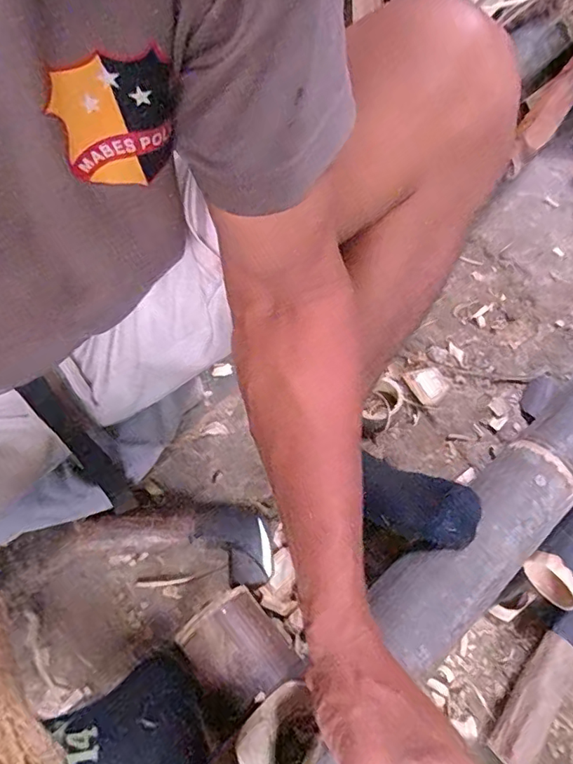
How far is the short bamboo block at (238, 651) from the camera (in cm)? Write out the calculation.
Opposite edges: (207, 603), (267, 695)
True span: about 10.7 cm
Span in pixels = sqrt((267 - 207)^2 + (695 - 603)^2) = 110 px
Focal length: about 510 px
Depth = focal length * true span / span in pixels = 510 * 10.7 / 110 = 49.6 cm
